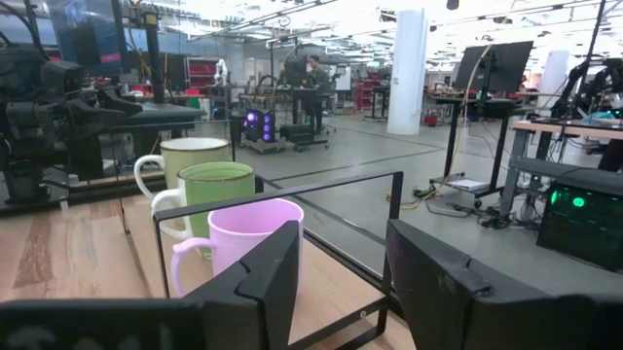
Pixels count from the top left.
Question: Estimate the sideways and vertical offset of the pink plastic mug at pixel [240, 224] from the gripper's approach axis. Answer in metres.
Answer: left 0.08 metres, down 0.09 metres

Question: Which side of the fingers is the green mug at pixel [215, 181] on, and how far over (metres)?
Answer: left 0.11 metres

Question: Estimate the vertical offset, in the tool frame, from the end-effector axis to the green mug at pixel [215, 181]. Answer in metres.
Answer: down 0.07 metres

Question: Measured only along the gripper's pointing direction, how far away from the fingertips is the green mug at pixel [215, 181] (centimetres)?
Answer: 22 centimetres

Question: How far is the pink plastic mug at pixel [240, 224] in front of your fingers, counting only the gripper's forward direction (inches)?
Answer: 7 inches

